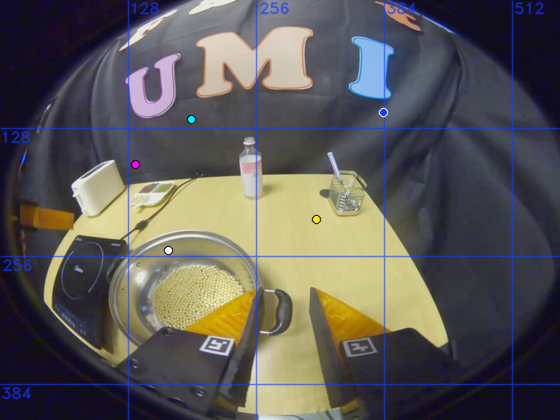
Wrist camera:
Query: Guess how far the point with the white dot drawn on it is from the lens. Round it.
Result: approx. 30 centimeters
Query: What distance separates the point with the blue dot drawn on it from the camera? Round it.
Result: approx. 51 centimeters
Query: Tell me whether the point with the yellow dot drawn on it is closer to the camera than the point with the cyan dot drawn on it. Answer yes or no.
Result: yes
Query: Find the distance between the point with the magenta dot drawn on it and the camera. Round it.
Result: approx. 65 centimeters
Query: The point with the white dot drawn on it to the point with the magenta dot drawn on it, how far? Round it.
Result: approx. 66 centimeters
